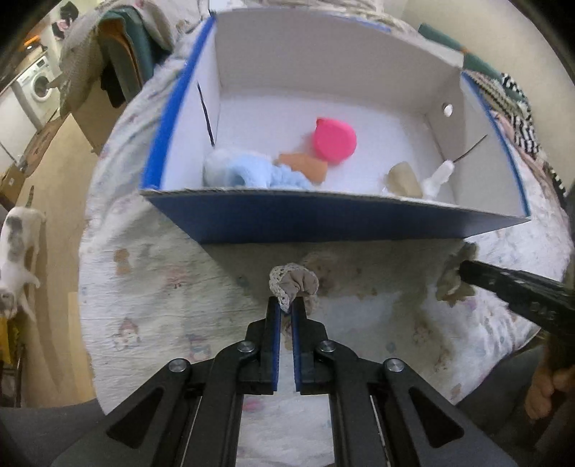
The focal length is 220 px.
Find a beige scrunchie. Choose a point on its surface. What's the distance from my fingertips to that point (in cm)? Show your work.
Where the fingertips would meet: pixel (284, 302), depth ≈ 13.1 cm
Beige scrunchie: pixel (295, 283), depth ≈ 13.6 cm
Ahead = object depth - fingertip depth = 13.6 - 13.1 = 0.5 cm
Right of the fingertips ≈ 0.6 cm
Down from the fingertips ≈ -1.0 cm
Total distance = sqrt(ahead^2 + right^2 + down^2) = sqrt(0.5^2 + 0.6^2 + (-1.0)^2) = 1.3 cm
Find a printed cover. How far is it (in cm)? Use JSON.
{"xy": [161, 287], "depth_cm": 17.3}
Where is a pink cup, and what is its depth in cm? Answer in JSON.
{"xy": [334, 140], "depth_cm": 19.8}
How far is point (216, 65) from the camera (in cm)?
18.5
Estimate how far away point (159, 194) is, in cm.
8.5
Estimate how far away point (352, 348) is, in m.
0.172
